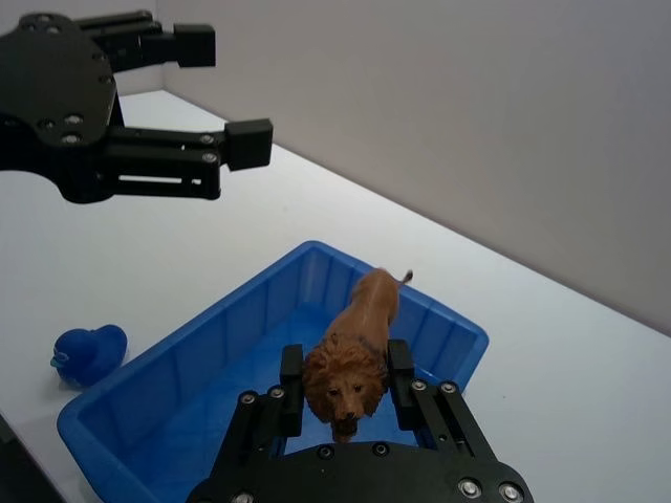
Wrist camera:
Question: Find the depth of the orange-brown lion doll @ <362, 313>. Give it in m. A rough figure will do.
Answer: 0.17 metres

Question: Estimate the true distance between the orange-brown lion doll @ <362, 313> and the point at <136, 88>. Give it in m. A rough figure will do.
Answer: 0.81 metres

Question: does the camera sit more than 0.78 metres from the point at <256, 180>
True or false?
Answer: False

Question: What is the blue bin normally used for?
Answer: It is normally used for holding and storing things.

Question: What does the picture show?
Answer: A black gripper is around a brown toy lion over a blue plastic bin on a white table, with a blue rubber duck to the left and another black gripper above.

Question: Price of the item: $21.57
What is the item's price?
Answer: The item's price is $21.57.

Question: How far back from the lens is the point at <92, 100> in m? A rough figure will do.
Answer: 0.15 metres

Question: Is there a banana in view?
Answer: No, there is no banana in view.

